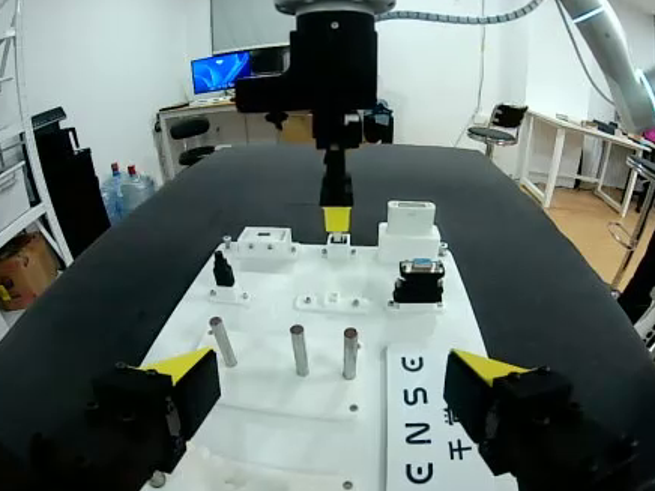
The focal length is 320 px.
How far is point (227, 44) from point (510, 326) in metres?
3.56

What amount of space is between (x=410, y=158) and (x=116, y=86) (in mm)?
2348

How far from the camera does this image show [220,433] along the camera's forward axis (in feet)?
0.51

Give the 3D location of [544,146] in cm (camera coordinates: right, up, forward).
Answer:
(204.5, 92.2, 236.6)

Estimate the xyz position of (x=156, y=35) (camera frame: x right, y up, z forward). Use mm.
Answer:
(-1505, 1831, 2022)

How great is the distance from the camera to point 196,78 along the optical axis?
2.62 metres

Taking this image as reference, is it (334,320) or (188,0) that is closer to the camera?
(334,320)

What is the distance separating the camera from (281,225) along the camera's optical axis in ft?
1.30

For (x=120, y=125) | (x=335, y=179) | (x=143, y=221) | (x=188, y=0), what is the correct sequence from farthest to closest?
1. (x=188, y=0)
2. (x=120, y=125)
3. (x=143, y=221)
4. (x=335, y=179)

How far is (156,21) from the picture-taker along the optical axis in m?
1.96

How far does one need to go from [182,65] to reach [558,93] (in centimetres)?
355.8

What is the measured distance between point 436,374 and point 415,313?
6.5 centimetres

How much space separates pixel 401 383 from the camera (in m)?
0.19

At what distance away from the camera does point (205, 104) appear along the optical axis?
2420 mm

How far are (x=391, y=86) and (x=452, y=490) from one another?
308.1 cm

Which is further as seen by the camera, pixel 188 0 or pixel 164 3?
pixel 188 0

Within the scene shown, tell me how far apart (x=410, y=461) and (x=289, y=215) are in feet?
1.11

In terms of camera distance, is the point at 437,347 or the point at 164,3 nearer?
the point at 437,347

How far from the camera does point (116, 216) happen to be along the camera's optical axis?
167.7 cm

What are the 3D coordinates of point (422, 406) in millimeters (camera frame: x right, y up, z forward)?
(58, -99, 171)

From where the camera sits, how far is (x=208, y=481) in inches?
4.98

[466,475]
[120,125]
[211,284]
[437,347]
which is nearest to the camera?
[466,475]

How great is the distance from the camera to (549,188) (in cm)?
217.1
